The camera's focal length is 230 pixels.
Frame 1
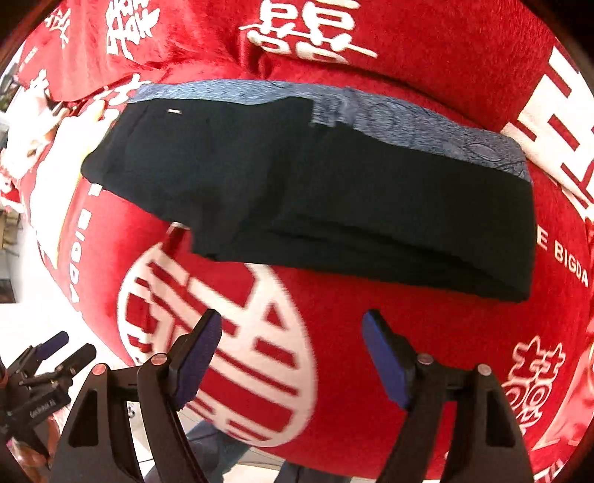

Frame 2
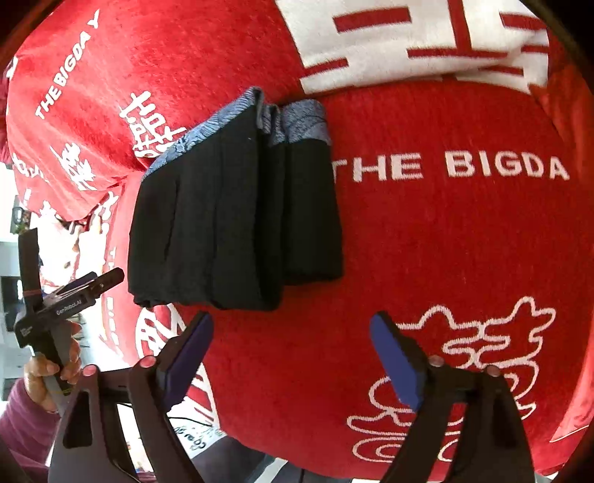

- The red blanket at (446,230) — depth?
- Around 0.149 m.
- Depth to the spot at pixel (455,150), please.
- It's 0.148 m away.
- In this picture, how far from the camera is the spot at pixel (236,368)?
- The spot at pixel (236,368) sits about 0.229 m away.
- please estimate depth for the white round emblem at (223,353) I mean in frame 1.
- Close to 0.198 m.
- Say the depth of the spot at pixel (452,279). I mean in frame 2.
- 0.143 m from the camera.
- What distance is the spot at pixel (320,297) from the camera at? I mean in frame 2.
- About 0.192 m.
